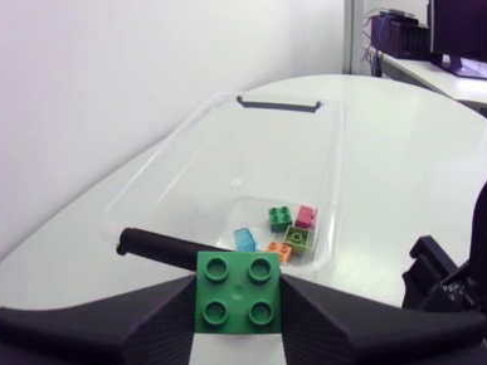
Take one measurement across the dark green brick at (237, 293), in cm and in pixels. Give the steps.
Real span ≈ 3.0 cm
Endpoints: (237, 252), (237, 334)
Span in pixels = 334 - 252 = 82 px
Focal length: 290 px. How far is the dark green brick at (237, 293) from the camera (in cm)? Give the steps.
Depth = focal length · real span / span in pixels = 290 · 3.0 / 82 = 10.6 cm
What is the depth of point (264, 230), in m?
0.428
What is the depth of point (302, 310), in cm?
7.2
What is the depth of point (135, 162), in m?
0.620
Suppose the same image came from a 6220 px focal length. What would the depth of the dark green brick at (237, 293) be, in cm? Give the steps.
Depth = focal length · real span / span in pixels = 6220 · 3.0 / 82 = 227.6 cm
